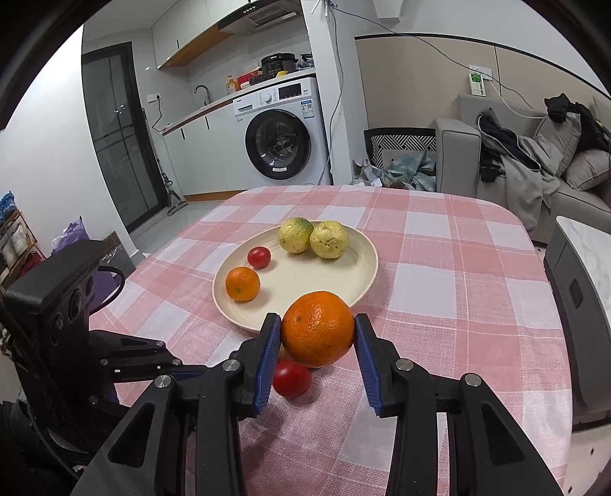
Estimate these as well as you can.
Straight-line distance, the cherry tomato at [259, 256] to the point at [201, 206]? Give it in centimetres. 252.4 centimetres
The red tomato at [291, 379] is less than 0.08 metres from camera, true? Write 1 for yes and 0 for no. 0
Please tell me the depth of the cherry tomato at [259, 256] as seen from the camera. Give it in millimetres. 305 millimetres
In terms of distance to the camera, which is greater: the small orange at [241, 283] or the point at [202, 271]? The point at [202, 271]
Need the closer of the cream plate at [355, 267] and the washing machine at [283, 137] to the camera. The cream plate
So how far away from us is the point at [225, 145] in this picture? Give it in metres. 1.845 metres
